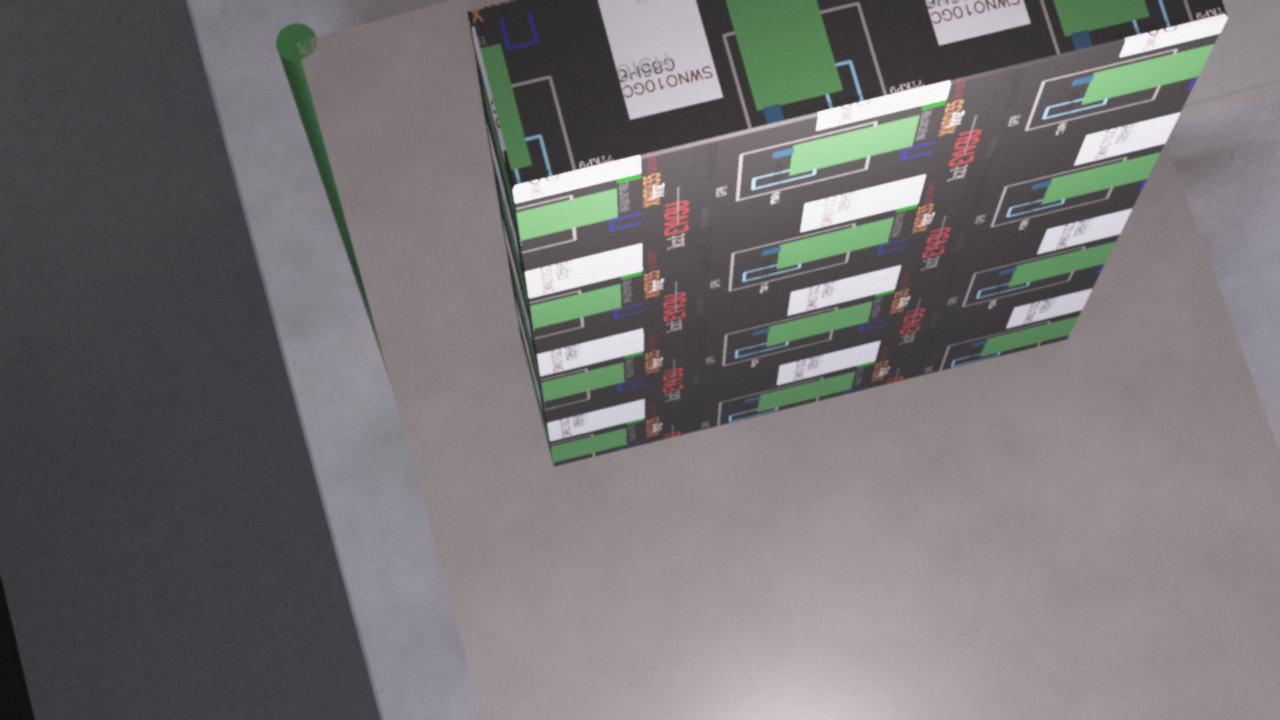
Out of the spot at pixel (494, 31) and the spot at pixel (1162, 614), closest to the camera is the spot at pixel (494, 31).
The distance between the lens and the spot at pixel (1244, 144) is 1.40 metres.
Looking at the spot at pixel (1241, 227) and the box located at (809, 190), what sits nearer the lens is the box located at (809, 190).
